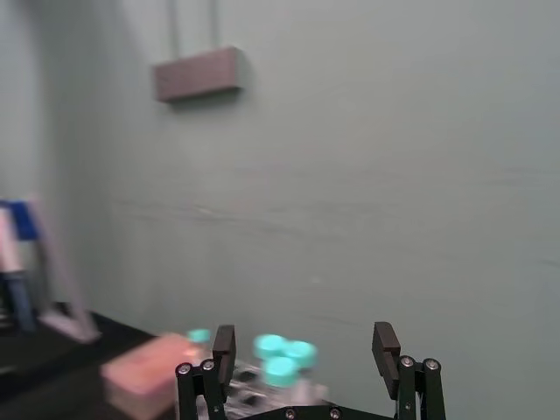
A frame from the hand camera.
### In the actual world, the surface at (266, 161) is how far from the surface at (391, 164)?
0.199 metres

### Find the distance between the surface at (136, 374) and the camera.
0.463 metres

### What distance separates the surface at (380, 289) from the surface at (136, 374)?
0.362 metres

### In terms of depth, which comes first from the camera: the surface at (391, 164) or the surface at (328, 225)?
the surface at (391, 164)

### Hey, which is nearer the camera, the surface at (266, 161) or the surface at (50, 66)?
the surface at (266, 161)

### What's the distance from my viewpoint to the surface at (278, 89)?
0.529 metres

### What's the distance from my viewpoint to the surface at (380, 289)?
0.509 metres

